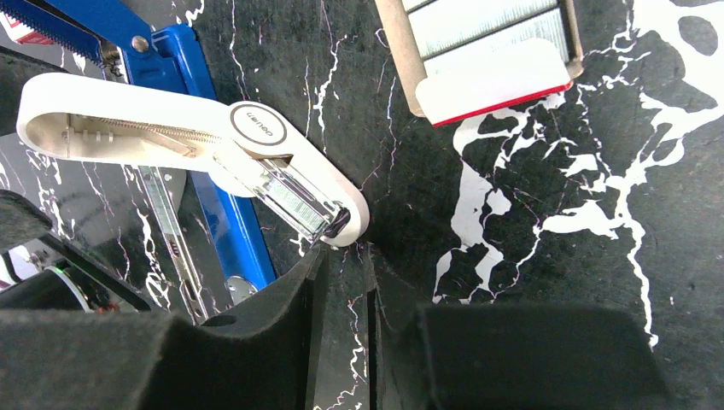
Input: What's the distance to the spot at pixel (238, 134) from the camera position in m?
Output: 0.126
Input: How much more remote from the camera is the spot at pixel (175, 120) than the spot at pixel (563, 57) in m?
Output: 0.032
Input: need distance the spot at pixel (563, 57) to the spot at pixel (238, 134)
(Unit: m)
Output: 0.098
